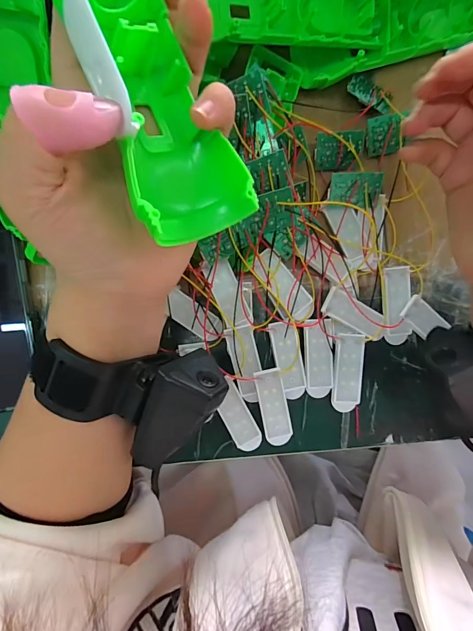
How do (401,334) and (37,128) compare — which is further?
(401,334)

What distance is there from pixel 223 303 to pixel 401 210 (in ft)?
0.513

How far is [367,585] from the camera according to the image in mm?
217

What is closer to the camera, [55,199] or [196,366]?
[55,199]

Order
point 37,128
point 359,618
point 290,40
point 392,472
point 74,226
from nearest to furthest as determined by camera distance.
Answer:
1. point 37,128
2. point 74,226
3. point 359,618
4. point 290,40
5. point 392,472

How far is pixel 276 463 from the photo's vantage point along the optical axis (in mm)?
378

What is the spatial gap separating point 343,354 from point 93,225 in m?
0.192

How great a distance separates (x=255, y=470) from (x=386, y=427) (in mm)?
154

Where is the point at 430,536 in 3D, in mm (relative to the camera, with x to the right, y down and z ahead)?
(118, 134, 211)

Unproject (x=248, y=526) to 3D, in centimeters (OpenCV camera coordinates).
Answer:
(0.8, 14.0, 23.3)

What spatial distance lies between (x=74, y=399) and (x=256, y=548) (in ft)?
0.466

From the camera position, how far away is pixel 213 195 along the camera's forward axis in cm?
14.5

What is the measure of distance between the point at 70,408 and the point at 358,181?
0.767 ft

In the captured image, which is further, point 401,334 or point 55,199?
point 401,334

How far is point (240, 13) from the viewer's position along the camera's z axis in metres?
0.235

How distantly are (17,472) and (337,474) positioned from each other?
308mm

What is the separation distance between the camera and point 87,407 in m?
0.173

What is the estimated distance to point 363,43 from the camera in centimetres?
25.3

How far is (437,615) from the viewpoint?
0.164 metres

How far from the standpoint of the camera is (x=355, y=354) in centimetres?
25.7

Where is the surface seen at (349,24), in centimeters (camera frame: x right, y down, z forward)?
(8.2, -21.2, 25.4)

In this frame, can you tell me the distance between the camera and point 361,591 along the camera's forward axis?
0.701 ft

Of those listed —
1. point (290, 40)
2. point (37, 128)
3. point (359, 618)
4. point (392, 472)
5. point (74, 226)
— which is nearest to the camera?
point (37, 128)
